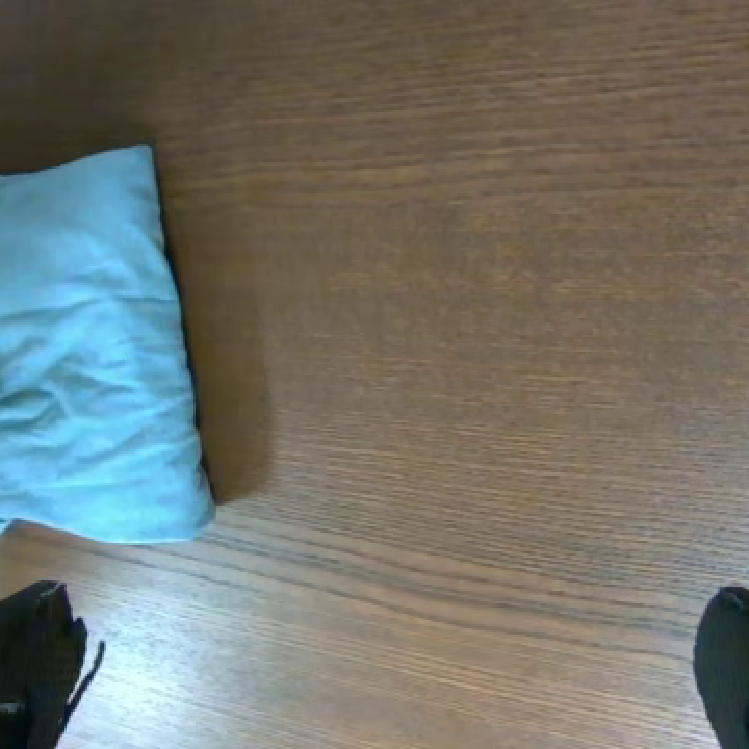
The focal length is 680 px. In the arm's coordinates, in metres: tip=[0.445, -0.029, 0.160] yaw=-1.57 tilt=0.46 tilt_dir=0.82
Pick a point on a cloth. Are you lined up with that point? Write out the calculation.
Cloth: pixel (21, 394)
Going straight down, the gripper lands at: (543, 414)
Error right in the image ≈ -0.217 m
Error up in the image ≈ 0.001 m
Image right, in the arm's axes = (cos(yaw), sin(yaw)) = (cos(-1.57), sin(-1.57)) = (0.001, -1.000)
Image up, in the arm's axes = (-sin(yaw), cos(yaw)) = (1.000, 0.001)
Move = error right * image right + error up * image up = -0.217 * (0.001, -1.000) + 0.001 * (1.000, 0.001) = (0.001, 0.217) m
New position = tip + move = (0.445, -0.029) + (0.001, 0.217) = (0.446, 0.188) m
Distance to move = sqrt(0.001^2 + 0.217^2) = 0.217 m
Lined up (within 0.02 m)? 0.217 >= 0.02, so no
